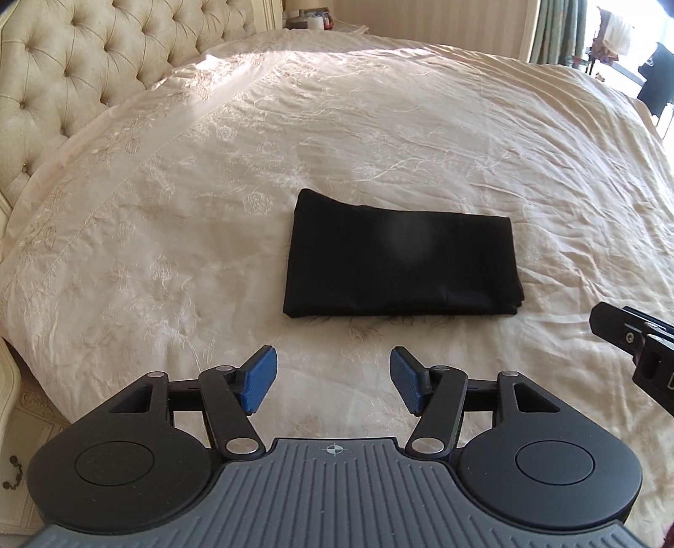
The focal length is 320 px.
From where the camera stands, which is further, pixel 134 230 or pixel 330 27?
pixel 330 27

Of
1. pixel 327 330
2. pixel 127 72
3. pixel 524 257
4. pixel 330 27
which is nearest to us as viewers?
pixel 327 330

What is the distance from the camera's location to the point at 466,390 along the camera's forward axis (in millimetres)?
84

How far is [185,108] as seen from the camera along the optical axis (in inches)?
23.72

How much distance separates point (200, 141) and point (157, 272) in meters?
0.332

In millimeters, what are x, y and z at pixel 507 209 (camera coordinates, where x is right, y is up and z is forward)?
(294, 120, 455)

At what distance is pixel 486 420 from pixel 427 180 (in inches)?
15.31

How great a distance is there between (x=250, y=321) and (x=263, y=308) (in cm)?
2.2

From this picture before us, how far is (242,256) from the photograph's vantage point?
16.62 inches

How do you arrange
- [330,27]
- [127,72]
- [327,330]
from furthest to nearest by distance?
[330,27], [127,72], [327,330]

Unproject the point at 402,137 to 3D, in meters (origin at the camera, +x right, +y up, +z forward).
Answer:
(0.143, 0.297, 0.584)

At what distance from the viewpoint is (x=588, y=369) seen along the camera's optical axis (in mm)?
294

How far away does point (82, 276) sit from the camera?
1.249 ft

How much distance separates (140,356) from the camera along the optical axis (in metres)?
0.328

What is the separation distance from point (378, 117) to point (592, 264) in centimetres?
54.0

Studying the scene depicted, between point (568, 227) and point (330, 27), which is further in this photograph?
point (330, 27)

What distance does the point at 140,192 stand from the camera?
476 mm

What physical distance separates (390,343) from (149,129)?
0.658 m

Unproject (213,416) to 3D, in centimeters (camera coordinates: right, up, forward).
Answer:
(-3.1, -3.5, 7.1)

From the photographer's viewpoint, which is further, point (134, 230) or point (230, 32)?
point (230, 32)

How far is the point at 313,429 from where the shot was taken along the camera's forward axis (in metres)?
0.287

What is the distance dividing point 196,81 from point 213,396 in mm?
883

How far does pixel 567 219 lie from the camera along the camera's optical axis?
0.445m
